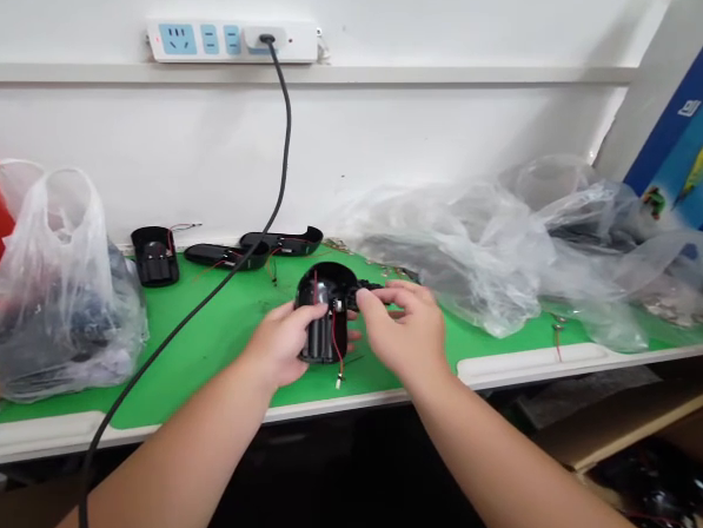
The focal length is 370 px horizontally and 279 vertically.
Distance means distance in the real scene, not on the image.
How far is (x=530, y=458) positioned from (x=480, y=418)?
0.158 ft

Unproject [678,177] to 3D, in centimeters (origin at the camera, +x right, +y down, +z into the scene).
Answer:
(43.4, -15.4, 53.7)

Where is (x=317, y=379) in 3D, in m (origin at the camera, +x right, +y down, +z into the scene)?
(-0.039, 0.168, 0.407)

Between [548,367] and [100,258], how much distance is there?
501 millimetres

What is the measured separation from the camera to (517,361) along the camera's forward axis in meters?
0.448

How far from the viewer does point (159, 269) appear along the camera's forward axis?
1.746 feet

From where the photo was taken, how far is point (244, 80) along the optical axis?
429 mm

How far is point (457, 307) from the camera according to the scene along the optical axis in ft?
1.663

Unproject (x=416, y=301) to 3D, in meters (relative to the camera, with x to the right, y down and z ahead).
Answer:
(0.059, 0.046, 0.353)

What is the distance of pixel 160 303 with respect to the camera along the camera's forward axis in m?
0.513

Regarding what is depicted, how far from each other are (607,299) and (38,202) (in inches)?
25.64

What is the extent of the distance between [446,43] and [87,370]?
0.651 metres

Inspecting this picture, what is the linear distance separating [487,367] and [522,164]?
1.449ft

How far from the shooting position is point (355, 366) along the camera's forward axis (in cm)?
40.4

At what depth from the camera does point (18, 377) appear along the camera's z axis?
309 millimetres

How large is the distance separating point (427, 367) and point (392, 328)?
5.0cm

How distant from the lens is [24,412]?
1.104 feet

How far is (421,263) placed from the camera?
575 millimetres
